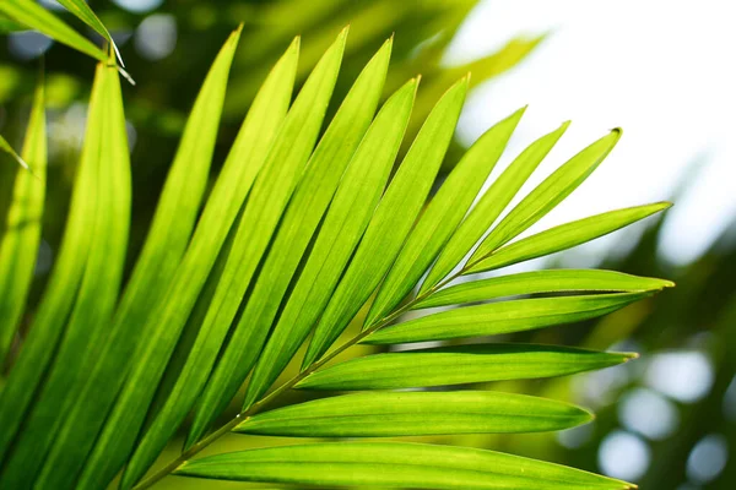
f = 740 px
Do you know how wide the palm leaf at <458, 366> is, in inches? 0.8 in.
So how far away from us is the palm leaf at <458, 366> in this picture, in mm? 410 mm.
